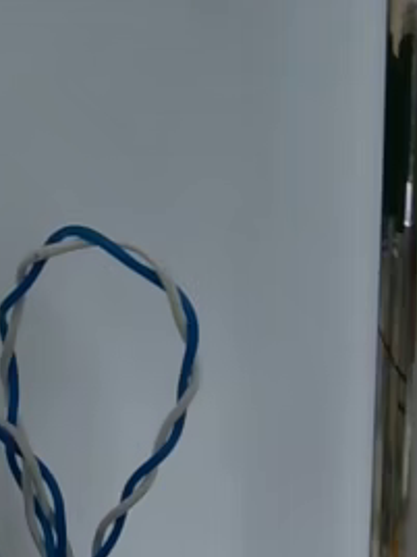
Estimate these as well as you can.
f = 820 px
(1) How far does the surface at (23, 69) lie from the point of view of this shot, in centimetres? A rough figure will do.
Solution: Around 13 cm.
(2) Check whether the distance from the camera to the surface at (208, 92) exceeds 27 cm. (yes/no)
Solution: No.
(3) Along the viewing direction, how far away is the surface at (140, 360), in centimetres? A rough figure will do.
Solution: Around 14 cm.
